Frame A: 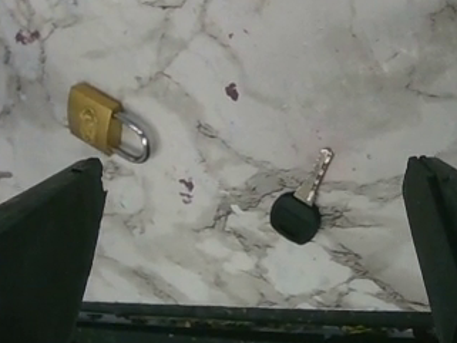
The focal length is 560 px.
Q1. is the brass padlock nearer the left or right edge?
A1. left

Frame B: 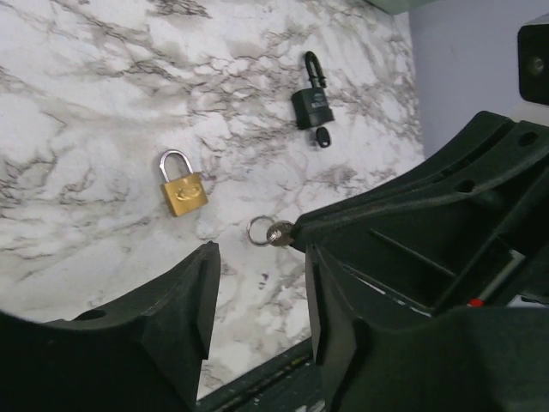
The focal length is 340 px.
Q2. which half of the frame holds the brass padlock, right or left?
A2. left

